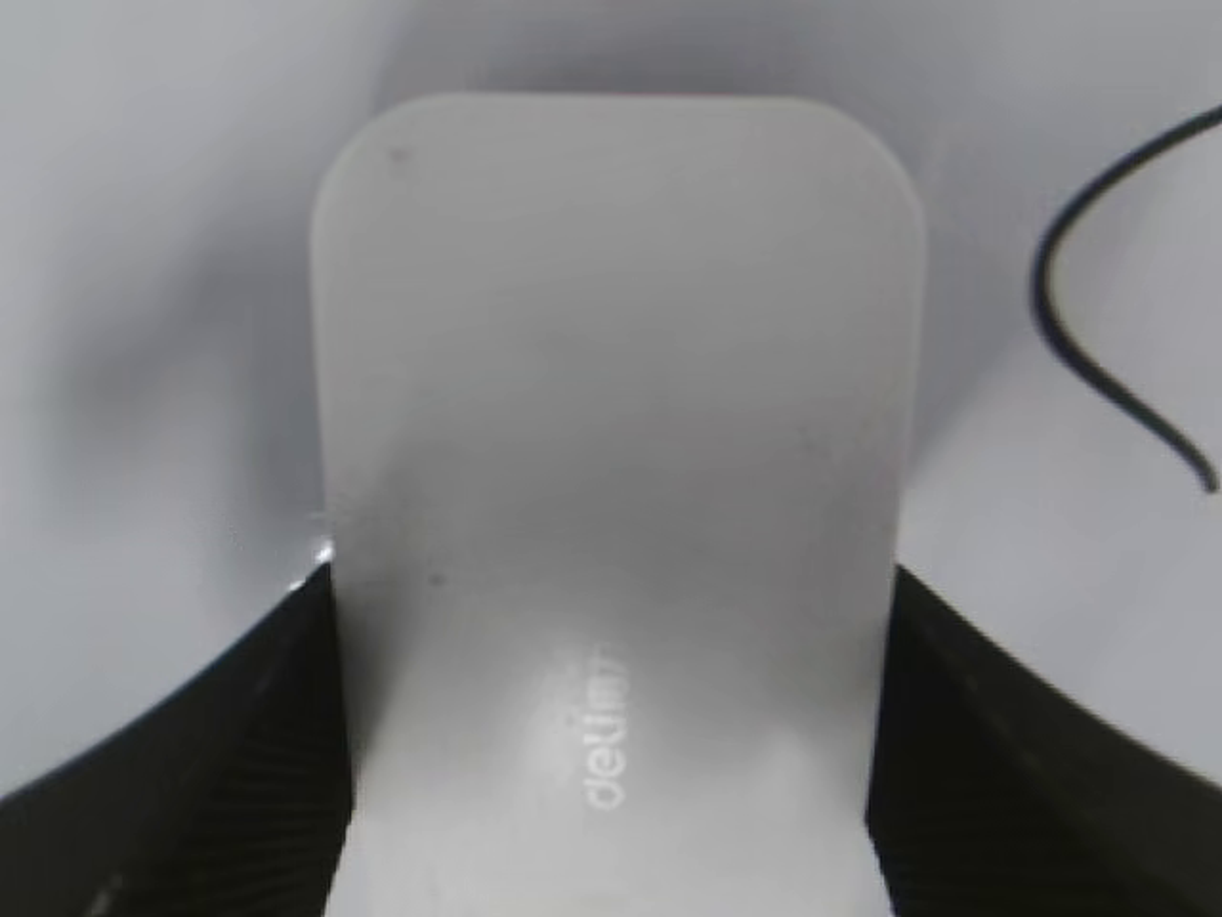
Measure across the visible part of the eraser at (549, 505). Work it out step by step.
True size ≈ 6.0 cm
Endpoints: (327, 505), (898, 505)
Size in pixels = 898 − 327 = 571 px
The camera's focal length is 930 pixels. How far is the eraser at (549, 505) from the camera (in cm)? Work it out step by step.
Distance = focal length × true size / size in pixels = 930 × 6.0 / 571 = 9.8 cm
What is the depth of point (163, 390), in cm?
13.6
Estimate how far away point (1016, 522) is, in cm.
15.3
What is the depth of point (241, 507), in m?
0.144
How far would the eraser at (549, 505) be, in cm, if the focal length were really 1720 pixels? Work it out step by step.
Distance = focal length × true size / size in pixels = 1720 × 6.0 / 571 = 18.1 cm
